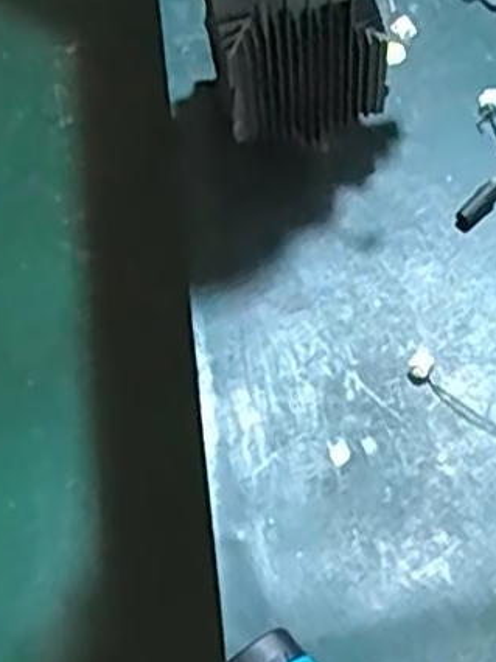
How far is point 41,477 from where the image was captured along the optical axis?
1.461 metres

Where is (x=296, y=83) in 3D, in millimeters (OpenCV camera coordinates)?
(37, -188, 765)

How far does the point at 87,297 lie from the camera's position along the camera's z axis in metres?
1.603

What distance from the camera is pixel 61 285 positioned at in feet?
5.241

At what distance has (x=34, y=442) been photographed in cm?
148.8

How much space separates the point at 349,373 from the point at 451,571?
0.158m

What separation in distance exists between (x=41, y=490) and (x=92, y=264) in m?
0.390

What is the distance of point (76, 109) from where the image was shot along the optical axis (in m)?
1.842

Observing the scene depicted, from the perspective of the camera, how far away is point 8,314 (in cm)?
156.7

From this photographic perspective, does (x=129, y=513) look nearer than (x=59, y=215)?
Yes

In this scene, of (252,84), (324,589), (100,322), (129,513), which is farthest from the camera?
(100,322)

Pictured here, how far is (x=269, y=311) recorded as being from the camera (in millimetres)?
773

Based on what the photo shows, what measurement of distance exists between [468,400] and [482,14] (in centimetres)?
38.8

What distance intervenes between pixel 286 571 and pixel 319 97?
35.7cm

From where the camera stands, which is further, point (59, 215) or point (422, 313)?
point (59, 215)

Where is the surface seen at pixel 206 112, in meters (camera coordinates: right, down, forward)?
(-0.036, -0.191, 0.887)

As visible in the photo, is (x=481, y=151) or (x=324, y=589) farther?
(x=481, y=151)

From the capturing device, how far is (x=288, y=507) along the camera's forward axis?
0.693 meters

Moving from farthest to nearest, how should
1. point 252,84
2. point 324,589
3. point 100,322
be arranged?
point 100,322
point 252,84
point 324,589

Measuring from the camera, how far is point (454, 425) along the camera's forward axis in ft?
2.337

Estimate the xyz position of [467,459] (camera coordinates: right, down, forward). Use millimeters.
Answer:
(151, 88, 700)

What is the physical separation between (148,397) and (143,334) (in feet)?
0.329

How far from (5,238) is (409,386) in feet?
3.460
